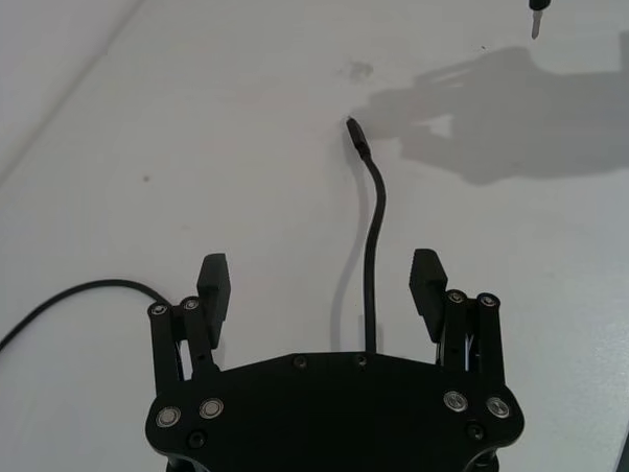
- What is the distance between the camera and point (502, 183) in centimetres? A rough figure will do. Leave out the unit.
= 30
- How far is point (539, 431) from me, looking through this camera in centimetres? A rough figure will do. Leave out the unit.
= 22
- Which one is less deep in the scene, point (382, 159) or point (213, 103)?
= point (382, 159)
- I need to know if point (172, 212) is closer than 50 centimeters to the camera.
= Yes
